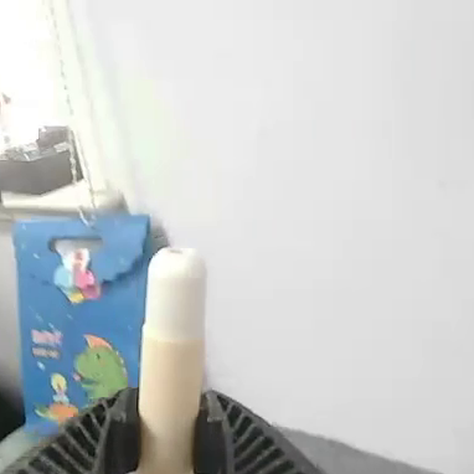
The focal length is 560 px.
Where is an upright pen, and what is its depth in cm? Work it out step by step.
Location: (169, 372)
Edges: (139, 410), (196, 416)
Apparent size = √((196 - 139)² + (416 - 410)²) = 57 px
Actual size ≈ 1.3 cm
Depth = focal length × actual size / apparent size = 560 × 1.3 / 57 = 12.8 cm
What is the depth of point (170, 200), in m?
0.651
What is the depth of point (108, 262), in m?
0.698
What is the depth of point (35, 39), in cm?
89.1
